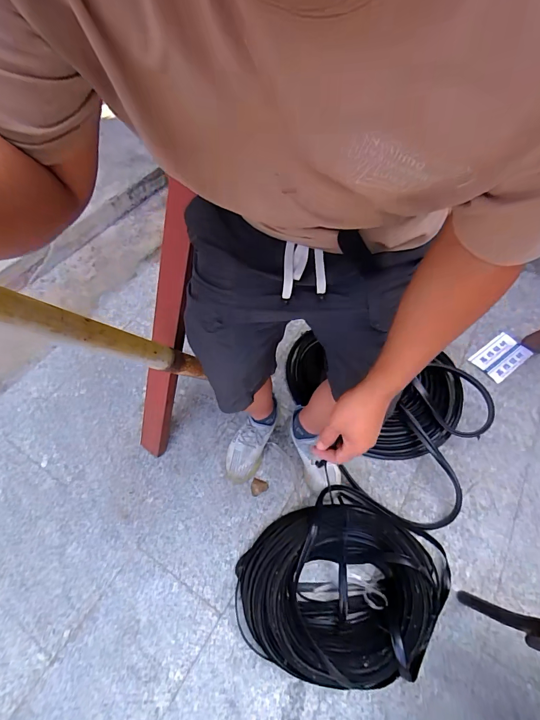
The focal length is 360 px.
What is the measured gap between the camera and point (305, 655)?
0.782 m

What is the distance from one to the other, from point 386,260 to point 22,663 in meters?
1.228

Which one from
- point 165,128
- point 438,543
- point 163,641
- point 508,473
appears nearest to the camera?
point 165,128

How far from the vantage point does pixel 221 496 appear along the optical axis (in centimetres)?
107.3

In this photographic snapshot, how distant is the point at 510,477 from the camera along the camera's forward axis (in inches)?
43.15

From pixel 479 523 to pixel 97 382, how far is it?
4.246 feet

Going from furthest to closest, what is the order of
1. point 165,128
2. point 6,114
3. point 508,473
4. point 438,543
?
1. point 508,473
2. point 438,543
3. point 165,128
4. point 6,114

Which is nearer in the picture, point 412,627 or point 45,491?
point 412,627

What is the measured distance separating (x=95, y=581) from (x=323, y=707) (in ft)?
2.096

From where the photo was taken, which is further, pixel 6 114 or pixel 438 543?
pixel 438 543

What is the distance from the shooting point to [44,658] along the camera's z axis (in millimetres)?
875

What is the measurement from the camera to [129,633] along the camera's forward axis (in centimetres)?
90.0

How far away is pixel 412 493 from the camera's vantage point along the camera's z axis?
107.5 centimetres

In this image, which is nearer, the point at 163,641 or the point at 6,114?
the point at 6,114

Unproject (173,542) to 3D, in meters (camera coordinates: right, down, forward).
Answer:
(-0.272, 0.512, 1.009)

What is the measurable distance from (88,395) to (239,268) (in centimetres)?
93.3

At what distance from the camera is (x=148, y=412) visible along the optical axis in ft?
3.403

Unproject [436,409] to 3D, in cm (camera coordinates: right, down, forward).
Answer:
(53.6, 16.1, 115.5)

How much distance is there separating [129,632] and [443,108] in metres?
1.175

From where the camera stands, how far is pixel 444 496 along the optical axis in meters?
1.054

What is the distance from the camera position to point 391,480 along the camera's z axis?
3.581 ft

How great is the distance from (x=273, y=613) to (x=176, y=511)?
1.289ft

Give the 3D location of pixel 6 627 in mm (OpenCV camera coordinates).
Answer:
(-665, 676, 905)
